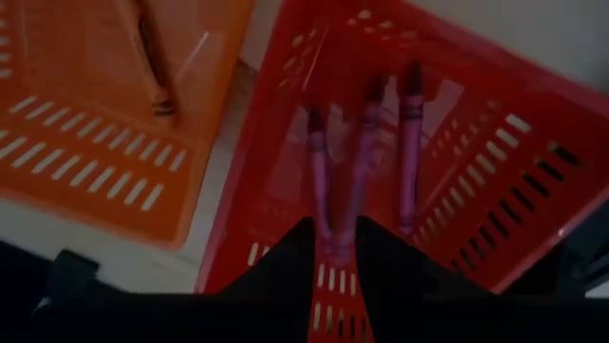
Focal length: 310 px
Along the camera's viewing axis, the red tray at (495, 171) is 14 centimetres out.
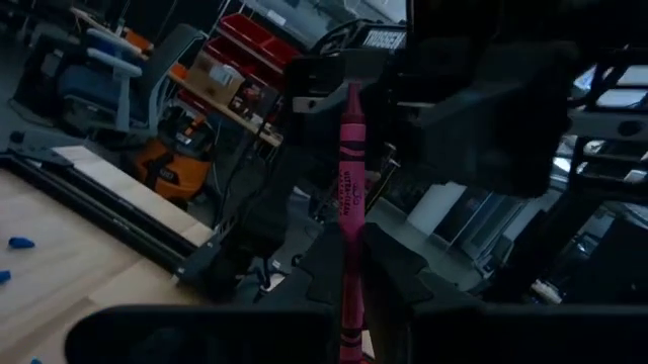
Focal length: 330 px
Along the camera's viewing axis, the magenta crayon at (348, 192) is 10 centimetres out.
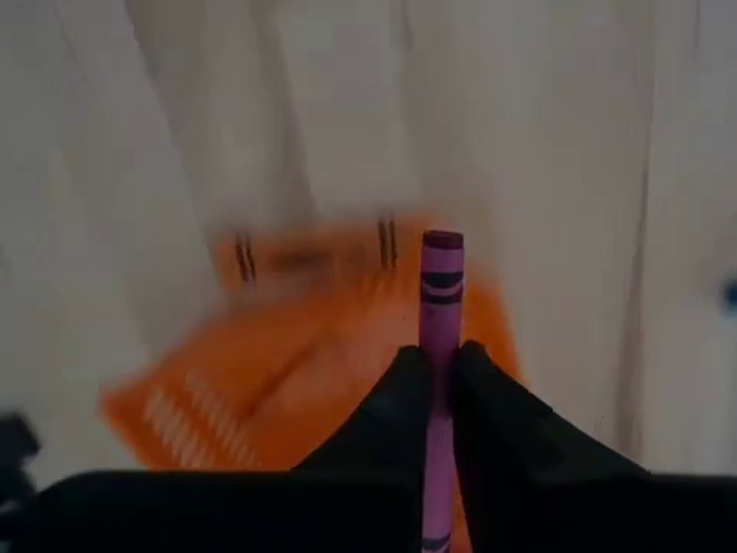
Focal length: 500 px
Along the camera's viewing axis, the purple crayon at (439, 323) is 10 centimetres out.
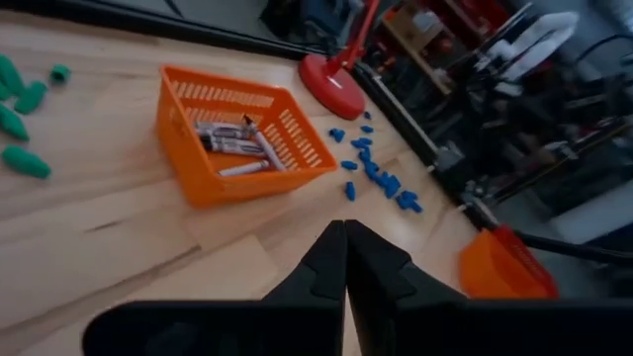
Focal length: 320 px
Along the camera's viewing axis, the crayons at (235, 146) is 32 centimetres out.
